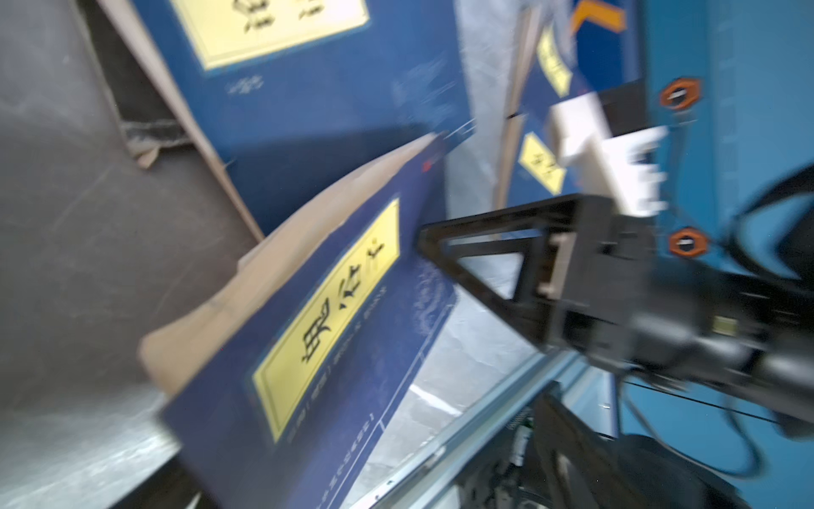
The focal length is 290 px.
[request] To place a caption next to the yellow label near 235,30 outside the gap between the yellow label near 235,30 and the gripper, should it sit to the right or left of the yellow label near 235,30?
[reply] Left.
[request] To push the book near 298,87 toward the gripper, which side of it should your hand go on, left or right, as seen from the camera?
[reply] Left.
